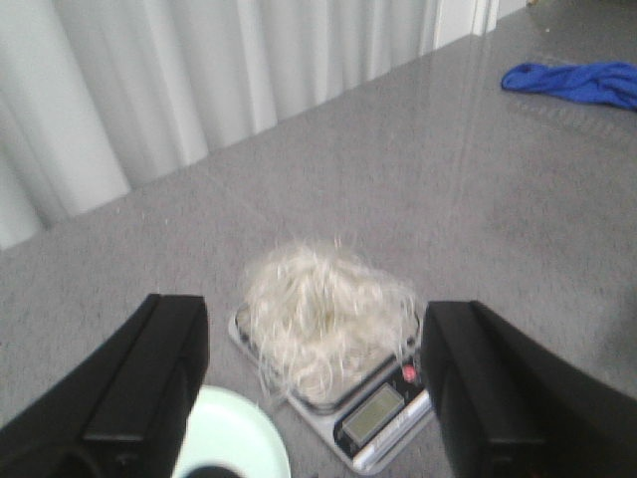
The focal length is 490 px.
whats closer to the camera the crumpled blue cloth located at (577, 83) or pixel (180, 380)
Pixel (180, 380) is nearer the lens.

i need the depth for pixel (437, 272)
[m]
About 0.556 metres.

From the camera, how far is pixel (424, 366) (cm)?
11.0 centimetres.

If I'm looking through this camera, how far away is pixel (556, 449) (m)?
Estimated at 0.074 metres.

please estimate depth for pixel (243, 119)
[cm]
About 79.0 centimetres.

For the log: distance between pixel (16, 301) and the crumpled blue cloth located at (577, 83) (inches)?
It comes to 35.3 inches.

